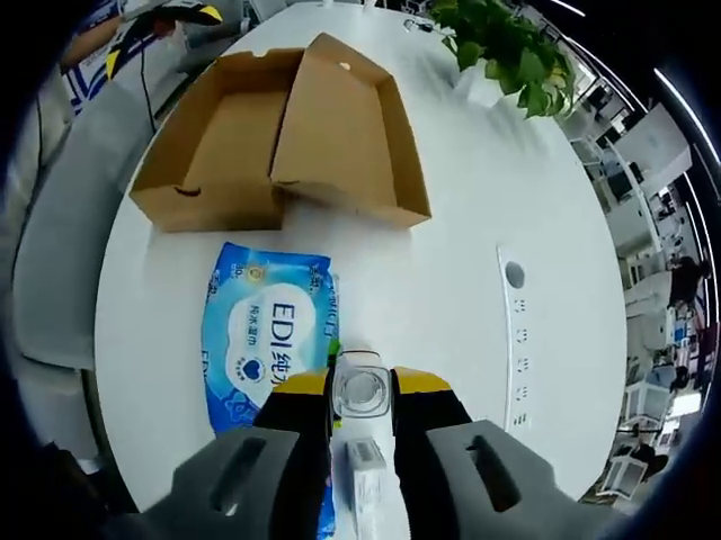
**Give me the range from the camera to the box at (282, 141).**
Roughly 178 millimetres

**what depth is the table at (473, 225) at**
Roughly 297 millimetres

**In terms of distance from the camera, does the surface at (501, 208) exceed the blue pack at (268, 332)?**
Yep

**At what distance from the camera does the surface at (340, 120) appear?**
Roughly 244 millimetres

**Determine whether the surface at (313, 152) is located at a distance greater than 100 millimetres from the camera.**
Yep

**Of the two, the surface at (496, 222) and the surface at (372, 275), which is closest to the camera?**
The surface at (372, 275)

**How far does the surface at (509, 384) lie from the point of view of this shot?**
Roughly 238 millimetres

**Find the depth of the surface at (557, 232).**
Roughly 342 millimetres

